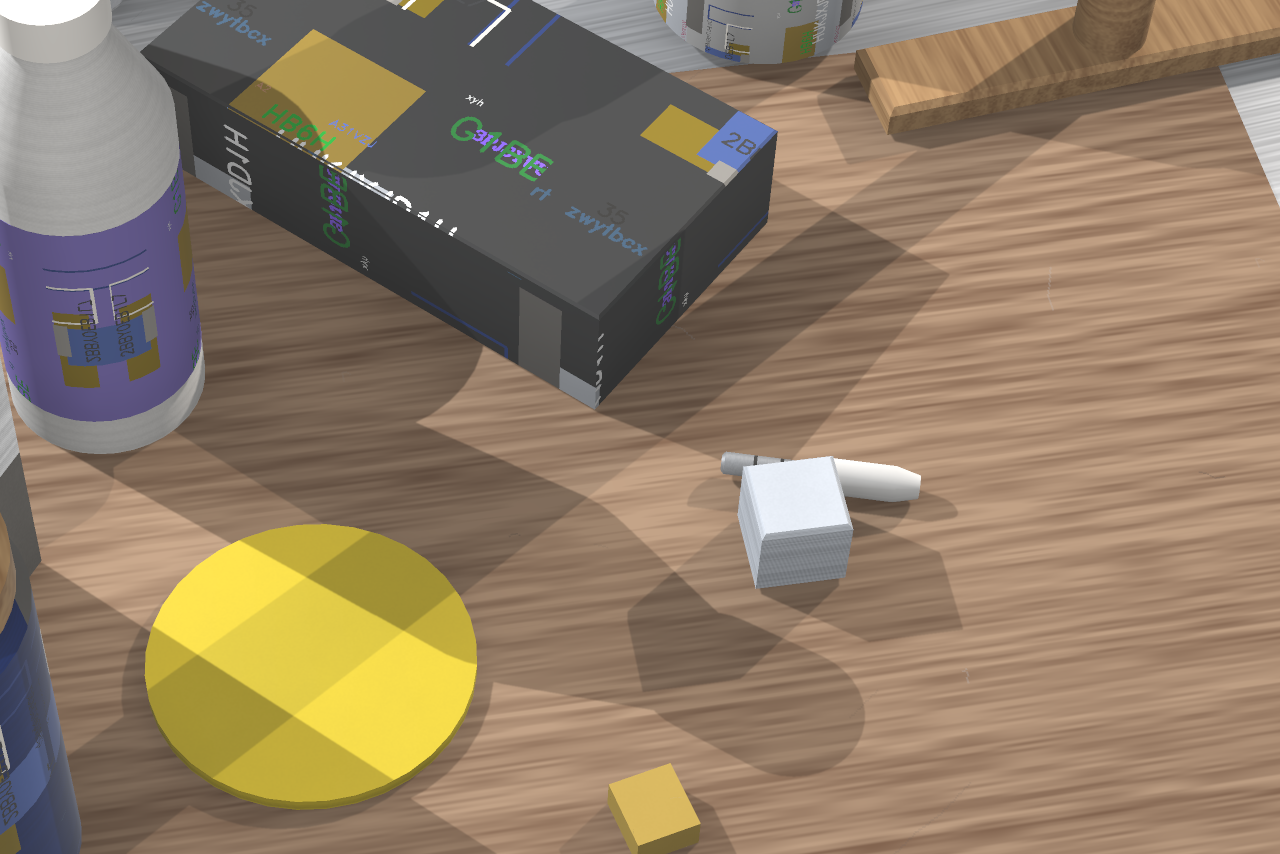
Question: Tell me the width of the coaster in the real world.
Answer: roughly 88 mm

